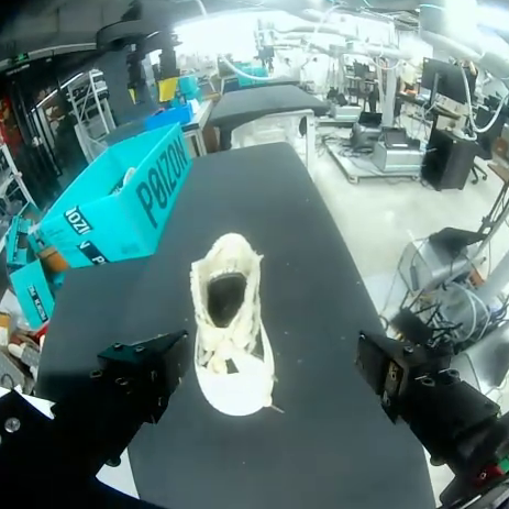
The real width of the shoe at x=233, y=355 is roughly 6.8cm.
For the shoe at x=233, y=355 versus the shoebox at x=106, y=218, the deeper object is the shoebox.
